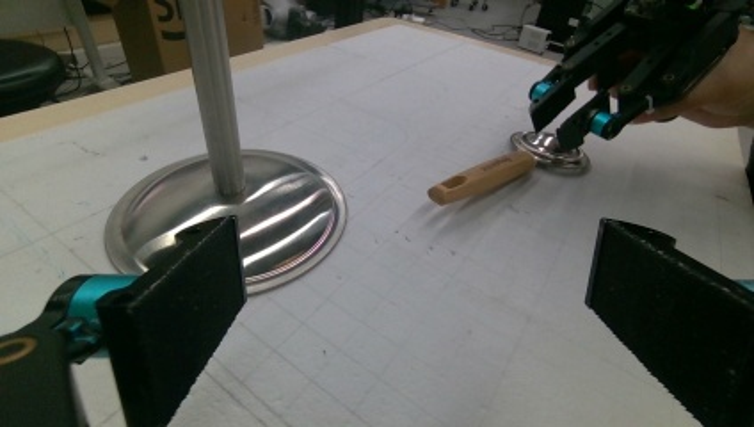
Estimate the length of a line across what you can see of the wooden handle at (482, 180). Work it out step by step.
Real size ≈ 2.1 cm
Edges: (476, 165), (487, 191)
Size in pixels = √((487 - 476)² + (191 - 165)²) = 28 px
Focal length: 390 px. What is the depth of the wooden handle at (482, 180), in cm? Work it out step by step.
Distance = focal length × real size / size in pixels = 390 × 2.1 / 28 = 29.2 cm
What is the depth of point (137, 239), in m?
0.223
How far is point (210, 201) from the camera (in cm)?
24.6
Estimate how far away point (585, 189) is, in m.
0.324
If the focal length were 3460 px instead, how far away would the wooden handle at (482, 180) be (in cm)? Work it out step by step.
Distance = focal length × real size / size in pixels = 3460 × 2.1 / 28 = 259.5 cm
